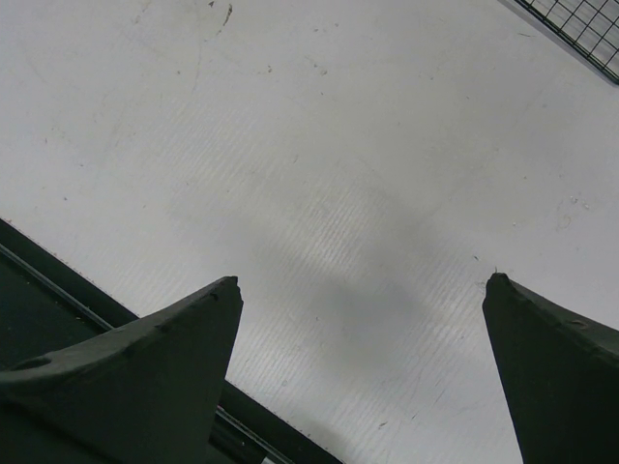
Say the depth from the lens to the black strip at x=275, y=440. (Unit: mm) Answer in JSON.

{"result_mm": 311}

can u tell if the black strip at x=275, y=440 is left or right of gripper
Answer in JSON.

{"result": "left"}

